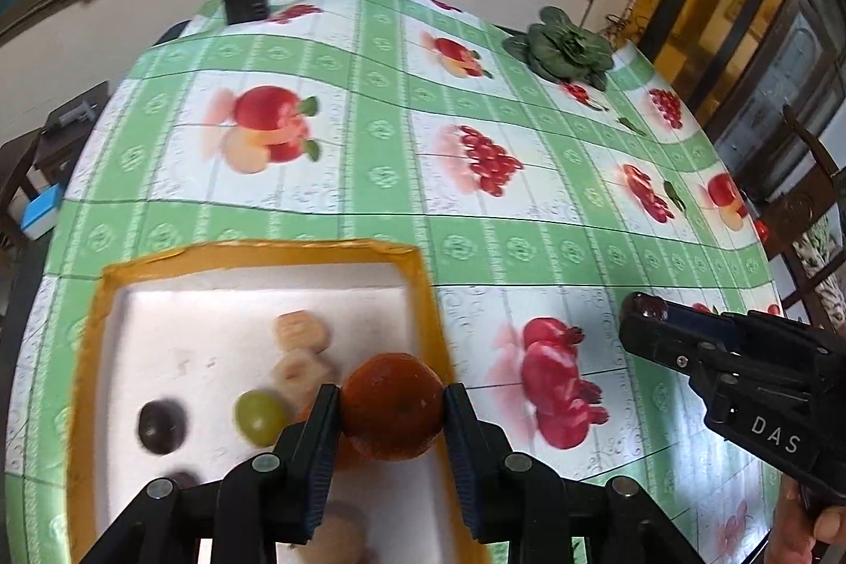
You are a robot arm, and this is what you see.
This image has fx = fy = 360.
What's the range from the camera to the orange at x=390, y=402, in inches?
Maybe 4.1 in.
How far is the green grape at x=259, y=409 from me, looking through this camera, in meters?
Looks like 0.157 m.
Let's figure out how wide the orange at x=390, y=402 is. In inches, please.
About 1.2 in across.
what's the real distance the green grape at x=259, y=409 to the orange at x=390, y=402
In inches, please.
My estimate is 3.3 in.
